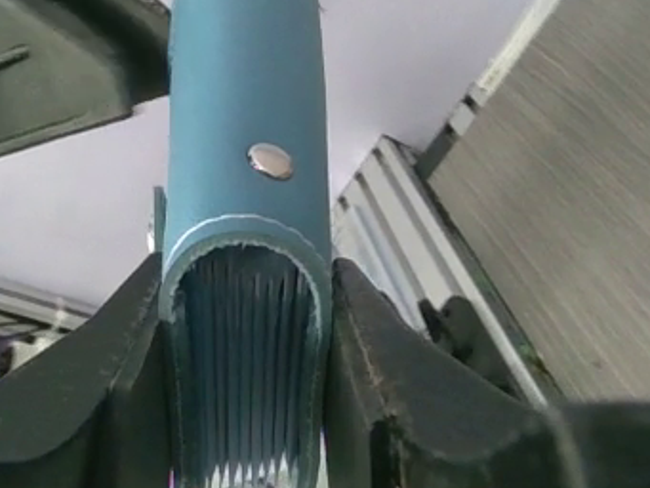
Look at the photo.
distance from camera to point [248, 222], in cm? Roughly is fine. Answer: Around 11cm
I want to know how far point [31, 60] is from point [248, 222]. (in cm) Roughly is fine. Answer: Around 11cm
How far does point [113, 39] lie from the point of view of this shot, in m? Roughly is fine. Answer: Around 0.21m
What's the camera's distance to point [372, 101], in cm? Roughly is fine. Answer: Around 74cm
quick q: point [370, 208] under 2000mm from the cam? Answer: Yes
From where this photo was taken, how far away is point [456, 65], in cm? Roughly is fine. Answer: Around 74cm
